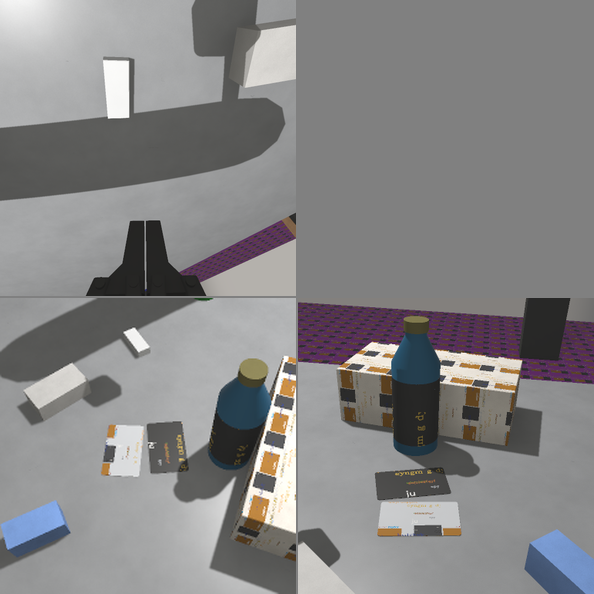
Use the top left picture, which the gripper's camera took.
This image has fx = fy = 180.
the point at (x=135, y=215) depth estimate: 334 millimetres
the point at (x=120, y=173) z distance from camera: 263 millimetres
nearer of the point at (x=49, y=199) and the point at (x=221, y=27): the point at (x=221, y=27)
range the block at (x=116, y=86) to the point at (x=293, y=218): 2678 millimetres
